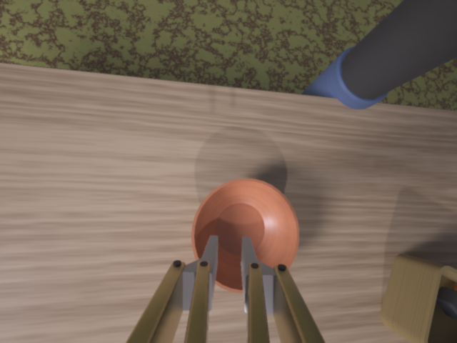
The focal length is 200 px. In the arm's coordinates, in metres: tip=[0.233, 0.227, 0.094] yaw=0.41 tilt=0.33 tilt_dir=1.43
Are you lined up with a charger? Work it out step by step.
Charger: at (448, 301)
Going straight down, the gripper lands at: (217, 231)
Error right in the image: about 0.299 m
Error up in the image: about -0.081 m
Image right, in the arm's axes = (cos(yaw), sin(yaw)) = (cos(0.41), sin(0.41)) = (0.917, 0.399)
Image up, in the arm's axes = (-sin(yaw), cos(yaw)) = (-0.399, 0.917)
Move = error right * image right + error up * image up = 0.299 * (0.917, 0.399) + (-0.081) * (-0.399, 0.917) = (0.307, 0.045) m
Goal = tip + move = (0.233, 0.227) + (0.307, 0.045) = (0.540, 0.272) m
Distance to move = sqrt(0.307^2 + 0.045^2) = 0.310 m
Lined up (within 0.02 m)? 0.310 >= 0.02, so no
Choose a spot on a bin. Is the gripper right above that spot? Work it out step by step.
Bin: at (418, 301)
Going straight down, the gripper lands at: (217, 231)
Error right in the image: about 0.232 m
Error up in the image: about -0.070 m
Image right, in the arm's axes = (cos(yaw), sin(yaw)) = (cos(0.41), sin(0.41)) = (0.917, 0.399)
Image up, in the arm's axes = (-sin(yaw), cos(yaw)) = (-0.399, 0.917)
Move = error right * image right + error up * image up = 0.232 * (0.917, 0.399) + (-0.070) * (-0.399, 0.917) = (0.241, 0.028) m
Goal = tip + move = (0.233, 0.227) + (0.241, 0.028) = (0.474, 0.255) m
Distance to move = sqrt(0.241^2 + 0.028^2) = 0.243 m
Lined up (within 0.02 m)? 0.243 >= 0.02, so no
